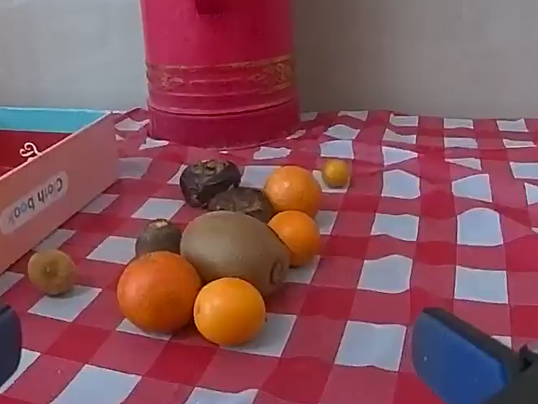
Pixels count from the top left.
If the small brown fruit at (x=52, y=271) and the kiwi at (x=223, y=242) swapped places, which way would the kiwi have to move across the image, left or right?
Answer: Left
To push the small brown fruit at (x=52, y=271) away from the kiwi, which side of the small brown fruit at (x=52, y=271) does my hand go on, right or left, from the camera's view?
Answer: Right
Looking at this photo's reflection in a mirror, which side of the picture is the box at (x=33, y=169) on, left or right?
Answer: Right
